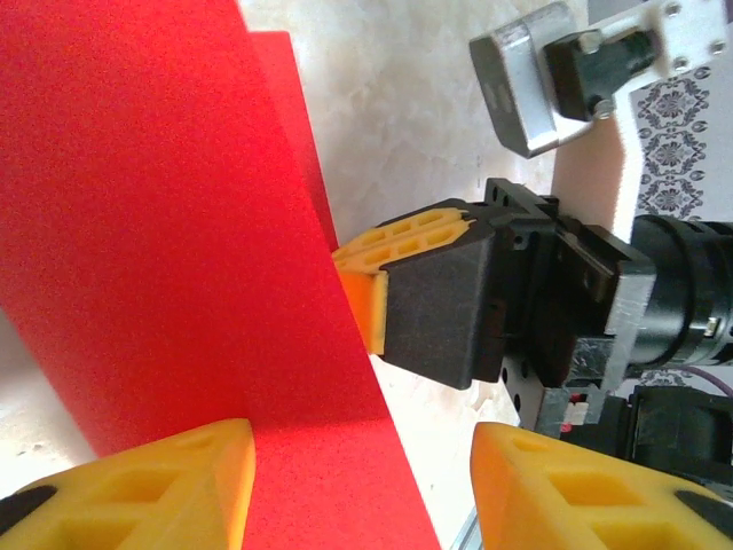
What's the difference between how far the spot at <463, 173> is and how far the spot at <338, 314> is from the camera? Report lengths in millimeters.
The offset in depth of the spot at <463, 173> relative to the spot at <338, 314> is 185mm.

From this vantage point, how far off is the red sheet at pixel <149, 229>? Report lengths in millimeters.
The picture puts the red sheet at pixel <149, 229> at a depth of 83mm.

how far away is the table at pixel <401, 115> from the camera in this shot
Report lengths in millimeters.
The camera is separated from the table at pixel <401, 115> by 223mm.

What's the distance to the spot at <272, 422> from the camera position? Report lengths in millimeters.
In this image, the depth of the spot at <272, 422> is roughly 100mm.

